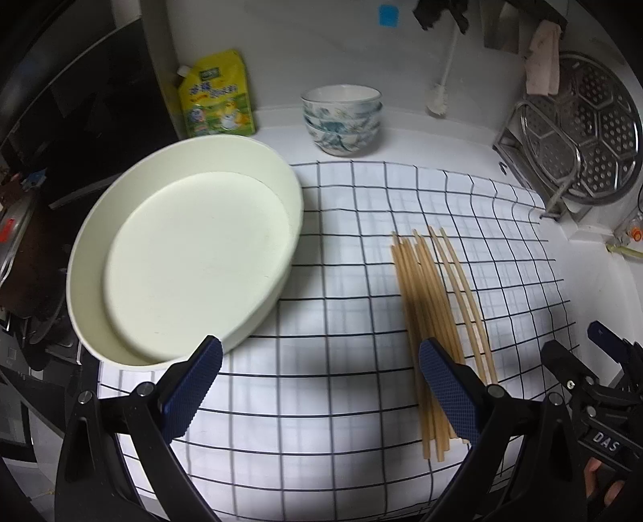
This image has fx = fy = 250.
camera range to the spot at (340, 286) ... 25.8 cm
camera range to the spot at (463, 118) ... 38.8 cm
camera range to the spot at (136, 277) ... 23.1 cm
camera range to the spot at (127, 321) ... 20.4 cm
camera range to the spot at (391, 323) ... 24.0 cm
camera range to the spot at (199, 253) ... 24.7 cm
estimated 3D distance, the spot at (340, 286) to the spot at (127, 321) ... 24.3 cm
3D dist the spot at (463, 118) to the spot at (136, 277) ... 63.7 cm
